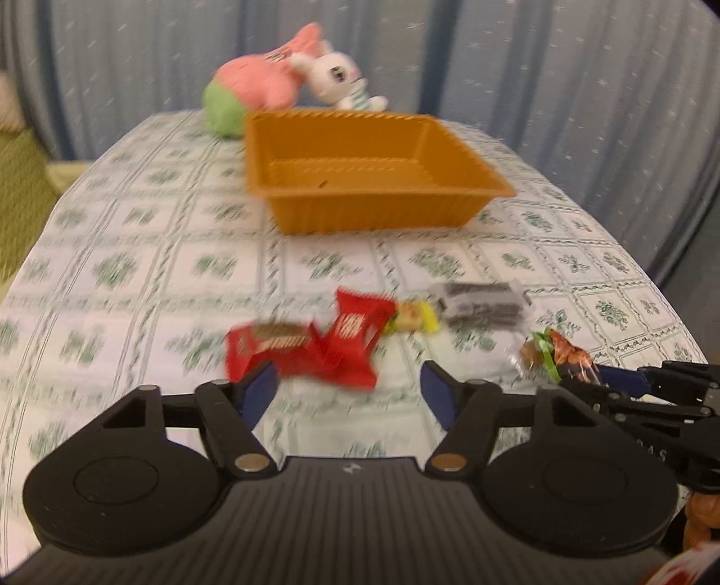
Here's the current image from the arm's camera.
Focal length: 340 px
> In this picture, how far from the camera is the pink plush @ [257, 86]?
Options: 58.8 centimeters | 42.0 centimeters
42.0 centimeters
> Does the camera see the spot at [308, 164] from a shorter distance than the yellow candy @ [414, 315]?
Options: No | Yes
No
> From the camera's viewpoint, is the empty orange tray @ [369, 212] closer in than the small brown candy @ [529, 353]?
Options: Yes | No
No
> Judge whether the spot at [218, 396] lies more than 4 centimeters away from the camera.
Options: No | Yes
Yes
